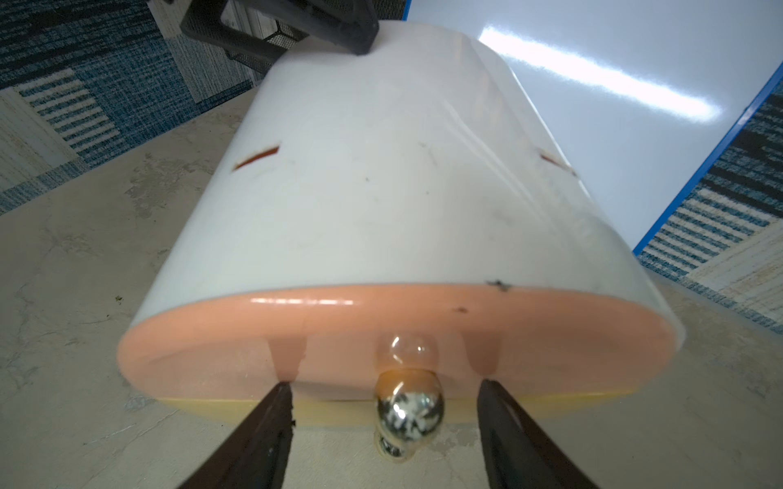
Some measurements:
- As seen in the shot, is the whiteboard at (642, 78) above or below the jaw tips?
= Above.
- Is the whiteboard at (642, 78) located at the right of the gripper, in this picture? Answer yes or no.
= Yes.
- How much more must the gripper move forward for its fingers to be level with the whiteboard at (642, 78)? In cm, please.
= 19.0
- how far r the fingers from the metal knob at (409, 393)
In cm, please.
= 1.8
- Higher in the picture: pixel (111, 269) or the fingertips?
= Pixel (111, 269).
